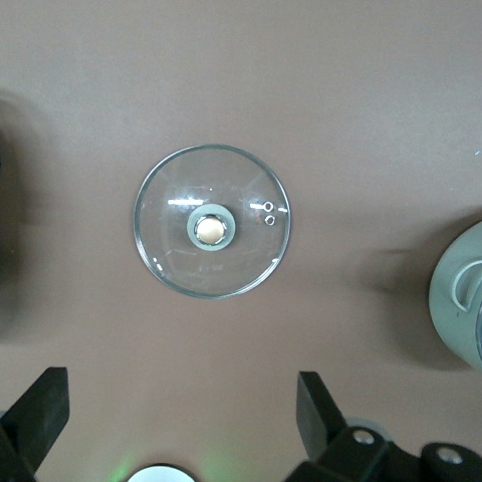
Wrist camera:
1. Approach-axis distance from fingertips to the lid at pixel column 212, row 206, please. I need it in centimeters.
41.1 centimeters
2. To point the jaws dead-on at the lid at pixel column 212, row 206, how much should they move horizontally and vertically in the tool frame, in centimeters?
1.6 centimeters to the right; 8.3 centimeters up
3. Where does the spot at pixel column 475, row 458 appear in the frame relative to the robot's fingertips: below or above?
below
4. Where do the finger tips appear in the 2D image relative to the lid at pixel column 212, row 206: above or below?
below
